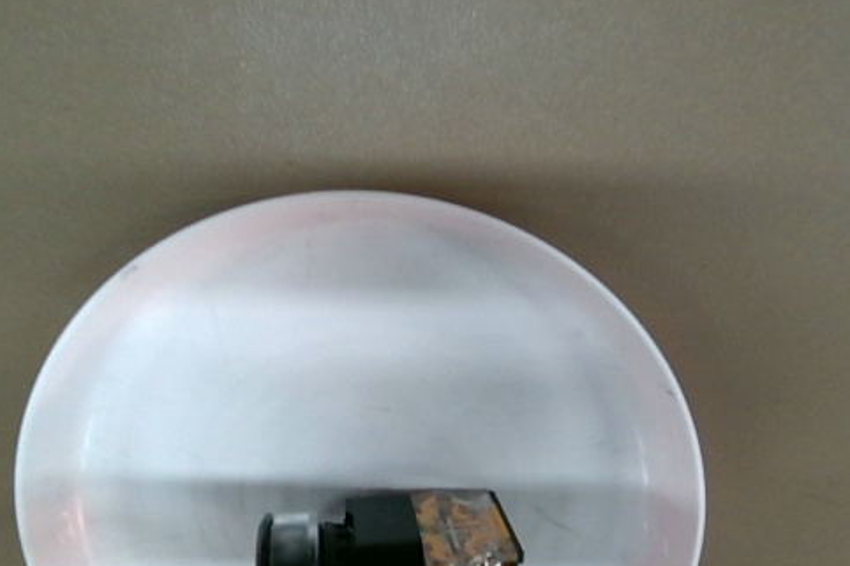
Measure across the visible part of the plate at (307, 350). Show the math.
Real size: about 18.1 cm
Edges: (16, 480), (702, 480)
Apparent size = 702 - 16 = 686 px
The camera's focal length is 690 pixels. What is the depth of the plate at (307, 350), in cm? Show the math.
Depth = focal length * real size / apparent size = 690 * 18.1 / 686 = 18.2 cm
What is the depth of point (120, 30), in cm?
16.6
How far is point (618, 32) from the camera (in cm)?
16.5
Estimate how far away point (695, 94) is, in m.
0.170
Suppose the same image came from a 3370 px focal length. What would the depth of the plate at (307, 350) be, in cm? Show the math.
Depth = focal length * real size / apparent size = 3370 * 18.1 / 686 = 88.9 cm
